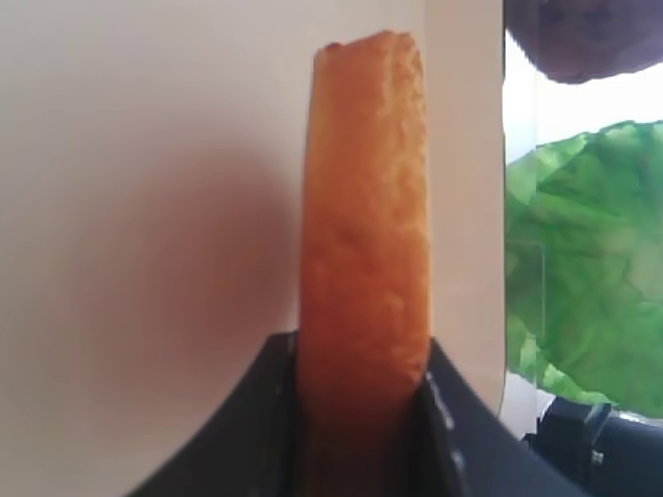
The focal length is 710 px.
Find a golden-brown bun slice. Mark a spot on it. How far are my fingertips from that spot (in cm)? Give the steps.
Where the fingertips would meet: at (353, 363), depth ≈ 12.1 cm
Golden-brown bun slice: at (363, 348), depth ≈ 9.3 cm
Ahead = object depth - fingertip depth = 9.3 - 12.1 = -2.8 cm
Right of the fingertips ≈ 0.1 cm
Down from the fingertips ≈ -0.8 cm
Distance = √(ahead² + right² + down²) = √((-2.8)² + 0.1² + (-0.8)²) = 2.9 cm
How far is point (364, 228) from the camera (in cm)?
9.5
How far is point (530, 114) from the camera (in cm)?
25.6
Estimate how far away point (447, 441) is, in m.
0.083
